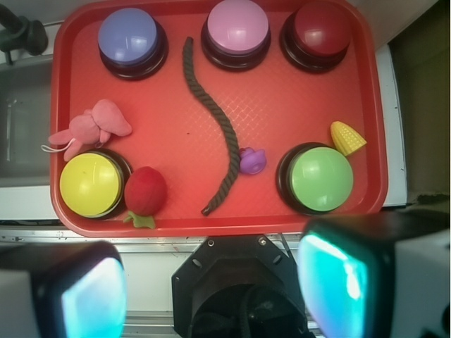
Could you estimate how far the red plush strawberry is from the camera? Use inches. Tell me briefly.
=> Roughly 9.5 inches.
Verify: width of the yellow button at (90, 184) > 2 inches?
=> Yep.
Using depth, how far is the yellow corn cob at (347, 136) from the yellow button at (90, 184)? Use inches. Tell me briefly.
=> Somewhere around 11.4 inches.
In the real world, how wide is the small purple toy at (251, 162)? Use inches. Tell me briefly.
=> 1.2 inches or so.
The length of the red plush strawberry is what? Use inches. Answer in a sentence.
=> It comes to about 2.8 inches.
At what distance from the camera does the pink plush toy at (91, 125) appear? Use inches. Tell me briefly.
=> About 9.8 inches.
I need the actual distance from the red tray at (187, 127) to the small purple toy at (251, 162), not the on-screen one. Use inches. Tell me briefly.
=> 3.5 inches or so.
